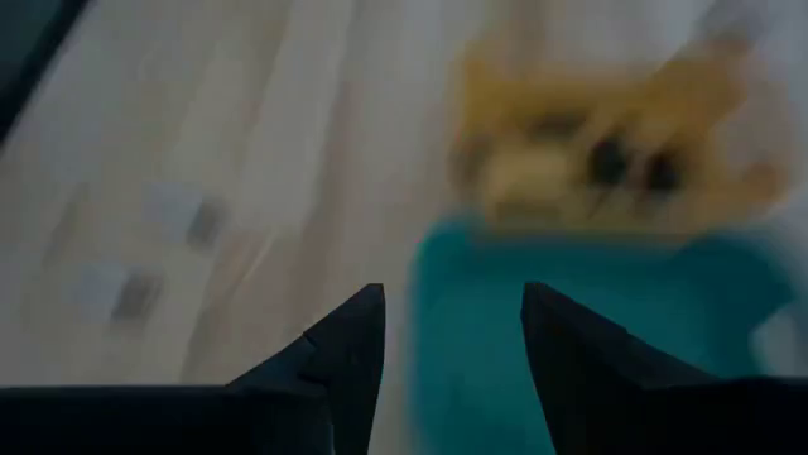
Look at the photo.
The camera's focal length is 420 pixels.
Robot, how far are your fingertips from the teal tray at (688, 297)? Answer in a sentence.
Distance is 6.2 in.

